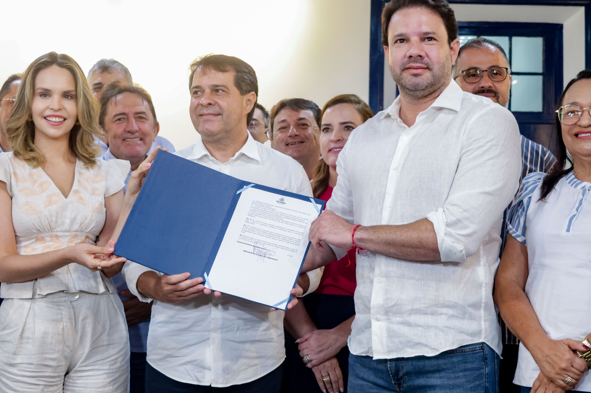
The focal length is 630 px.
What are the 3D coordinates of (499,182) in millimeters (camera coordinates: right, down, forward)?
(554, -39, 1742)

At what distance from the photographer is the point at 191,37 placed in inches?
207

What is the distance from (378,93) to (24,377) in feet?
12.8

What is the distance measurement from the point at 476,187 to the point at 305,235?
1.74 ft

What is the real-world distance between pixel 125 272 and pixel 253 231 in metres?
0.56

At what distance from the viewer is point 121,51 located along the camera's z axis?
17.2 feet

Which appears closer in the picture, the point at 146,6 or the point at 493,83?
the point at 493,83

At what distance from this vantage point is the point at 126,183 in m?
2.54

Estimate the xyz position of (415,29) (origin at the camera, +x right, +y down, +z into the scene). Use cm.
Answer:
(35, -50, 187)

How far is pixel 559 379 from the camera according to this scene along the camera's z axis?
1722 mm

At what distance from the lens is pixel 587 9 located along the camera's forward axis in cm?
528

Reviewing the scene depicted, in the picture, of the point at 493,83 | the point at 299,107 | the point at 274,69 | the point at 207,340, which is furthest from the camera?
the point at 274,69

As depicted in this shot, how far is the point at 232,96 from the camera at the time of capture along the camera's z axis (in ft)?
7.40

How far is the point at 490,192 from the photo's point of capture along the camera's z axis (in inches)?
67.6

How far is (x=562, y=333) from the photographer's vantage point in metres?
1.80

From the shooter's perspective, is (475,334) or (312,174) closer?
(475,334)

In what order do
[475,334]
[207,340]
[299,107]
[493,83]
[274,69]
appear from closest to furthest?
[475,334] < [207,340] < [493,83] < [299,107] < [274,69]

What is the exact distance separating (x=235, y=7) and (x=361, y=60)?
114cm

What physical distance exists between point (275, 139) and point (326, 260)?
1.27 metres

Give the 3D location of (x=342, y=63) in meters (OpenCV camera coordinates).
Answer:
(0.39, -1.11, 5.23)

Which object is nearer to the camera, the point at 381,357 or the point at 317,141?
the point at 381,357

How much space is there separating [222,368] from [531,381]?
0.94 meters

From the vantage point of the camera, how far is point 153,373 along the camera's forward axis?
2.10 meters
